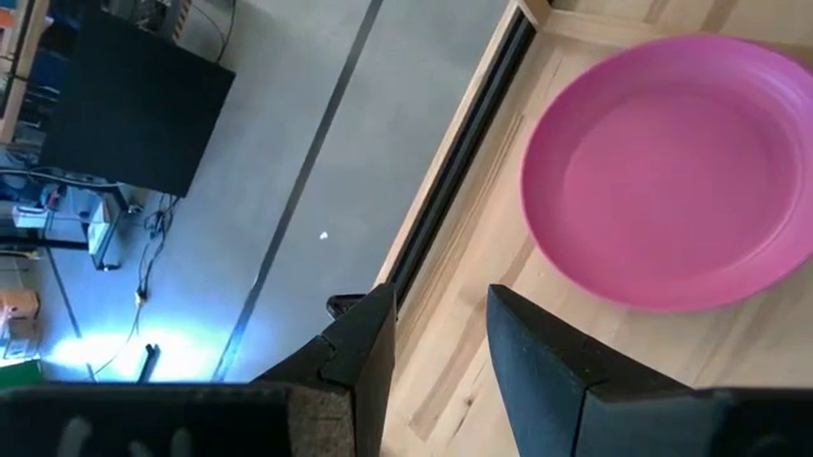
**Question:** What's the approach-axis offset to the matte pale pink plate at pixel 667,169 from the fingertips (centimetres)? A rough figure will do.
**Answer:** Roughly 20 centimetres.

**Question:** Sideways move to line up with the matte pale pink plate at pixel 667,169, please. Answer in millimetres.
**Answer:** 180 millimetres to the right.

